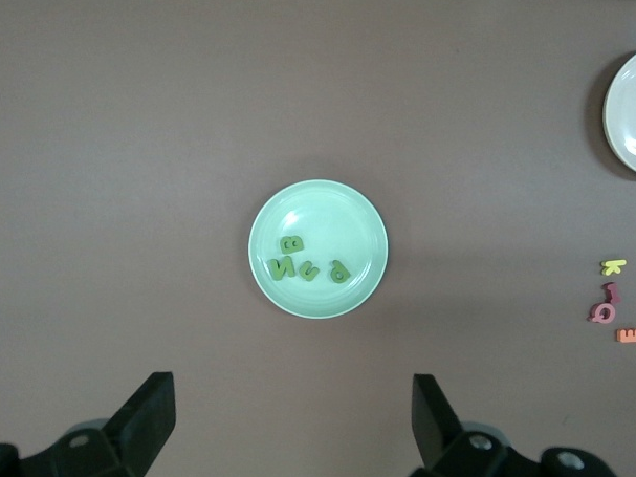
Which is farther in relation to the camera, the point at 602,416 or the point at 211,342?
the point at 602,416

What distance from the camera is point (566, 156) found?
2.036 feet

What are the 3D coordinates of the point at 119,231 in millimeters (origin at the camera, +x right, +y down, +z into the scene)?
(-290, -11, 593)

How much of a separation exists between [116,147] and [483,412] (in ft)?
2.266

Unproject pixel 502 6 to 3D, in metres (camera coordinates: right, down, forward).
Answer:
(0.274, -0.344, 0.602)

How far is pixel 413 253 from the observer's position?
0.617 m

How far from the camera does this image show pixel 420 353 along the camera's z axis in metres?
0.627

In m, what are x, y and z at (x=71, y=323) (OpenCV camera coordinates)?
(-0.366, 0.126, 0.597)

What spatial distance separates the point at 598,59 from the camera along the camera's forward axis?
61.4cm

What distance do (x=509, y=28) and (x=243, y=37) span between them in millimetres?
395

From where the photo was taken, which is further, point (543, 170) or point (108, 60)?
point (543, 170)

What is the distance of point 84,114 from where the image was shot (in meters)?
0.581

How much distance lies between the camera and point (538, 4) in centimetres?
60.5

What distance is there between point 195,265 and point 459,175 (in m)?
0.418

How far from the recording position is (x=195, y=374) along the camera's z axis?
0.612 m

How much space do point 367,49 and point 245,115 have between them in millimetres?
203

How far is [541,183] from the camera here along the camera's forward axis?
62.1 centimetres

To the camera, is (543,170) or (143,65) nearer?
(143,65)

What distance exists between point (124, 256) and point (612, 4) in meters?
0.819

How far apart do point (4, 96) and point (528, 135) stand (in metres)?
0.767

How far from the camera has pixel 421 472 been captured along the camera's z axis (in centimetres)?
8.5
